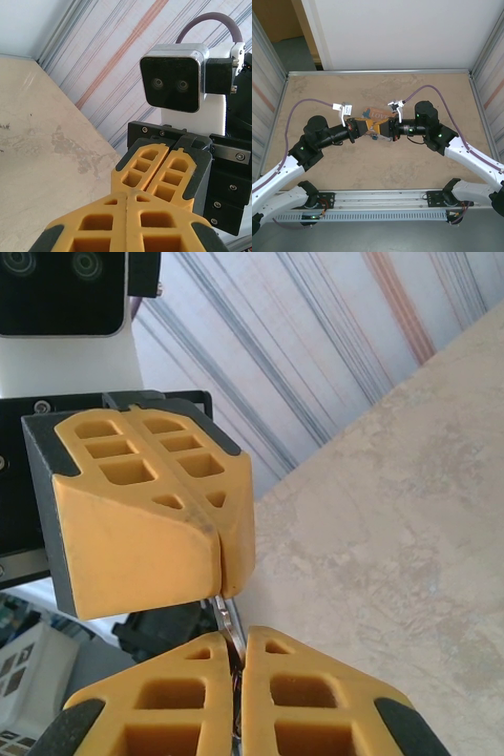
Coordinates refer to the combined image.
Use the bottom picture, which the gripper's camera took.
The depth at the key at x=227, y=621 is 0.088 m.
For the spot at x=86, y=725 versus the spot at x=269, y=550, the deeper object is the spot at x=269, y=550.
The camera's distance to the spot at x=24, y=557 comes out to 0.140 m.
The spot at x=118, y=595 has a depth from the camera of 0.086 m.
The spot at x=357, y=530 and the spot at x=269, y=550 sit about 0.141 m from each other.
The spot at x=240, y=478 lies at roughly 0.099 m from the camera.
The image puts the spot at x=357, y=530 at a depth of 0.514 m.
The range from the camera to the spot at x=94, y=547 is 0.083 m.
